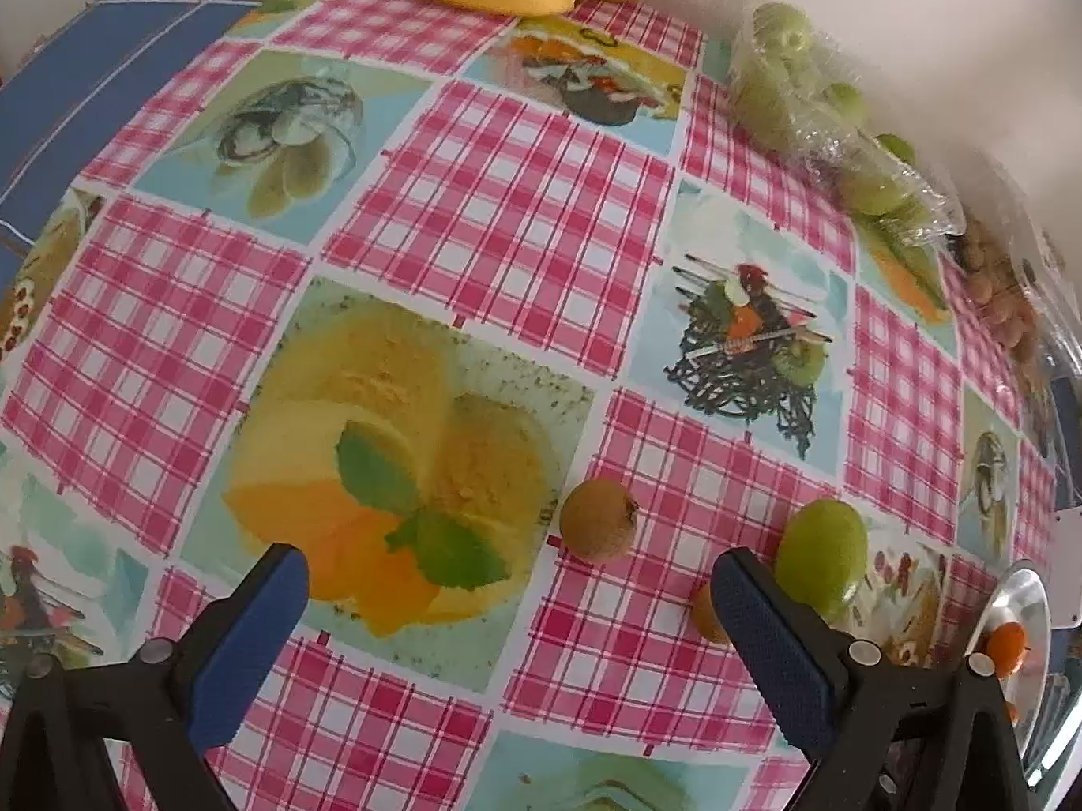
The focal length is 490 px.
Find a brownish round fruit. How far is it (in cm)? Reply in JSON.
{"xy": [598, 520], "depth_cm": 14.1}
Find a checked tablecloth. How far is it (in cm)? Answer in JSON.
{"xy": [497, 219], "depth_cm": 18.8}
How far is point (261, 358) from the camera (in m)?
0.158
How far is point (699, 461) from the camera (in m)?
0.174
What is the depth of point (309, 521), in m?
0.146
